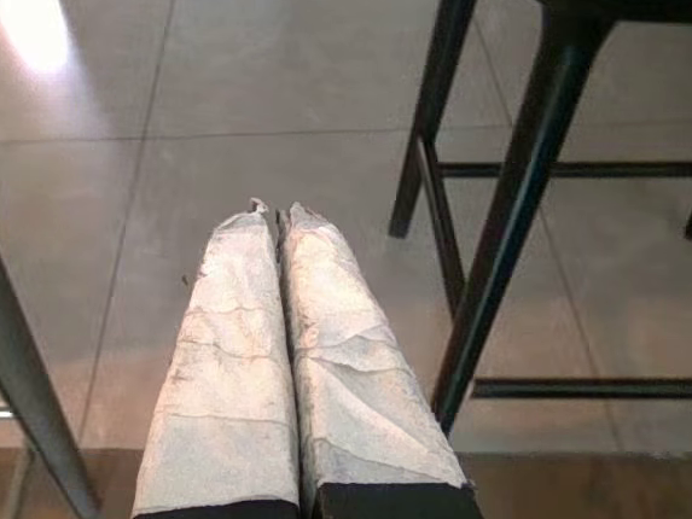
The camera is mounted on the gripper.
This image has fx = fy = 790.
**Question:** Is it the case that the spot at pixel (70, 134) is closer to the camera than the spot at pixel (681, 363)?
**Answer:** nope

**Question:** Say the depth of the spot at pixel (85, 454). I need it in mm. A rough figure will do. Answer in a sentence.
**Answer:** Relative to the camera, the spot at pixel (85, 454) sits at a depth of 878 millimetres.

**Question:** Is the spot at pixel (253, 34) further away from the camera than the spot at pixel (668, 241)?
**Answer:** yep

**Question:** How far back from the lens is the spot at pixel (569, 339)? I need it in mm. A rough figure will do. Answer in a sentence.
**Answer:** The distance from the camera to the spot at pixel (569, 339) comes out to 1038 millimetres.

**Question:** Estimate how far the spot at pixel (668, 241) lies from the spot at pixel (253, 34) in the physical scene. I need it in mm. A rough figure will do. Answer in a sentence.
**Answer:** The spot at pixel (253, 34) and the spot at pixel (668, 241) sit about 848 millimetres from each other.

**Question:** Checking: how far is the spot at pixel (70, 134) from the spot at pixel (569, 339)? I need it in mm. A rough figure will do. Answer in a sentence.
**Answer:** Between the spot at pixel (70, 134) and the spot at pixel (569, 339), the distance is 863 millimetres.

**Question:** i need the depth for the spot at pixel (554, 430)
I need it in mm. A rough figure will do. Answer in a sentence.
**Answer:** From the lens, the spot at pixel (554, 430) is about 938 millimetres away.

